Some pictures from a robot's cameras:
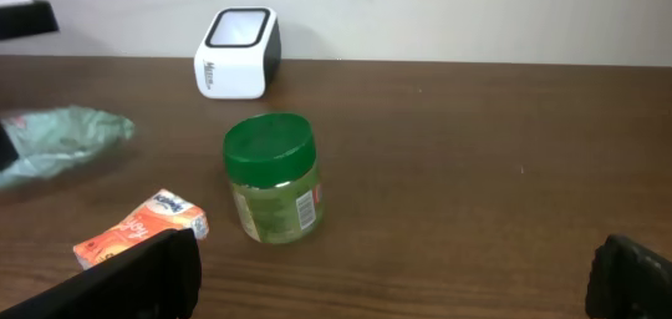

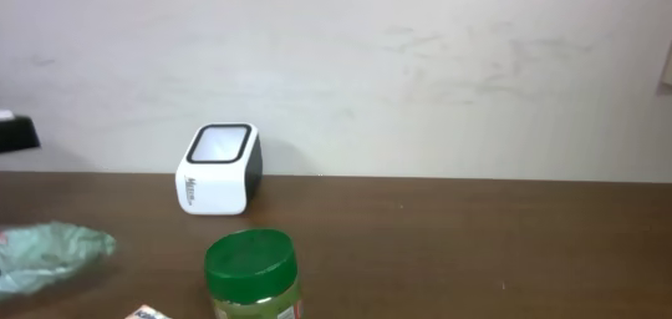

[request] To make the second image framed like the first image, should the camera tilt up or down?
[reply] Down.
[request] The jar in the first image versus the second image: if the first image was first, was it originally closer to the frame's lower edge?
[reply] No.
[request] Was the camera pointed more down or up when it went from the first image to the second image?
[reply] Up.
